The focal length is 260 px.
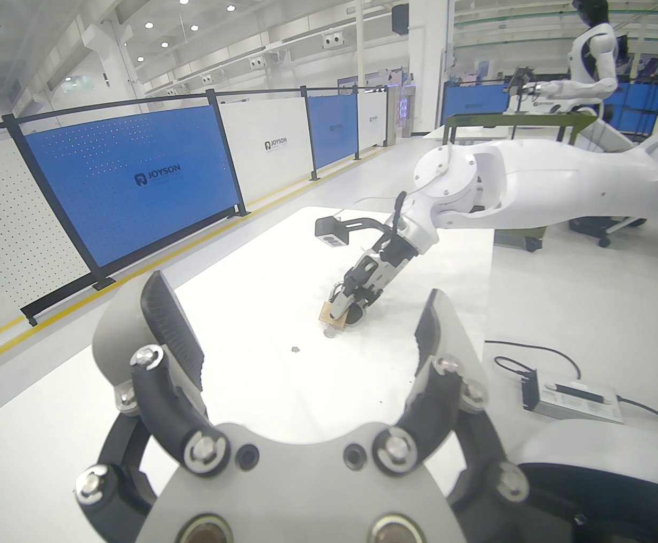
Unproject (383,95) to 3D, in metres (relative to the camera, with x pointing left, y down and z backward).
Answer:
(-0.980, -3.186, -4.627)

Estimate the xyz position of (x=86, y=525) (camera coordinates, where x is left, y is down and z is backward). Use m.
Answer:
(0.240, 0.254, -0.197)

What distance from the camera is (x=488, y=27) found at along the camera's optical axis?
3938mm

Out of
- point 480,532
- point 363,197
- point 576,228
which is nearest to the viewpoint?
point 480,532

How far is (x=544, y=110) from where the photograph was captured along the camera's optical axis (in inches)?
63.88

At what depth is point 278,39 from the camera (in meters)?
4.582

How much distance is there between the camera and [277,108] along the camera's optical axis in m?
2.797

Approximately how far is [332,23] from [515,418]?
20.488 feet

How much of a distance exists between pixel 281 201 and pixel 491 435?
3.091 m

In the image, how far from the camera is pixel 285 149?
3.047 metres

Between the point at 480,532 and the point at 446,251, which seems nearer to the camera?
the point at 480,532

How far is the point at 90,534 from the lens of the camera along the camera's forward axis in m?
0.191

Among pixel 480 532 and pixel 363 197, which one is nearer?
pixel 480 532

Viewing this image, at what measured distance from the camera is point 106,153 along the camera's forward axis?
1.557 m

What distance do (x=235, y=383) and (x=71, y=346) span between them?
5.228 feet

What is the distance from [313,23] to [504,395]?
245.27 inches

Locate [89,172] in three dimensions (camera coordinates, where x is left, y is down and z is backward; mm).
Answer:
(1570, -654, -1495)

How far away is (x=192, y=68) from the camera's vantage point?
4.456m

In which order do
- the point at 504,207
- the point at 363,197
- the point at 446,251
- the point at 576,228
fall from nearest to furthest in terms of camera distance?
1. the point at 504,207
2. the point at 446,251
3. the point at 576,228
4. the point at 363,197

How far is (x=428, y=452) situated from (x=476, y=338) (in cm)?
37.1

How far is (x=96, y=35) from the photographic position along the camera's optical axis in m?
3.298

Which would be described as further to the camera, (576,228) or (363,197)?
(363,197)

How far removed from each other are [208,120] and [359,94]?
291.4cm
